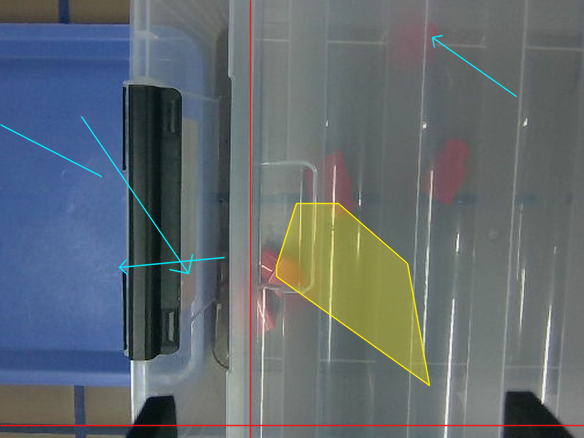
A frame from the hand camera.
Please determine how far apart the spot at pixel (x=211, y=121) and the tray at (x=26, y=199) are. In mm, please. approx. 197 mm
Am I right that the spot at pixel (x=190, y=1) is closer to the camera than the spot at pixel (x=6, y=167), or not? yes
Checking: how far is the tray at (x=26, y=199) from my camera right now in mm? approx. 516 mm
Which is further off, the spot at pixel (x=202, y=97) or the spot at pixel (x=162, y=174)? the spot at pixel (x=202, y=97)
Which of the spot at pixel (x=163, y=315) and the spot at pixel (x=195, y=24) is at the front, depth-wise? the spot at pixel (x=163, y=315)
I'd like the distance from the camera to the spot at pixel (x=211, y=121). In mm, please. approx. 488 mm
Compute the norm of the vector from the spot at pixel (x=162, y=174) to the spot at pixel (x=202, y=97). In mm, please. approx. 138 mm
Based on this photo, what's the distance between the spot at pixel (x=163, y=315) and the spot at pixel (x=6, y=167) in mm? approx. 267 mm
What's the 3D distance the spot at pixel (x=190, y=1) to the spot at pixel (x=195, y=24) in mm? approx. 30 mm
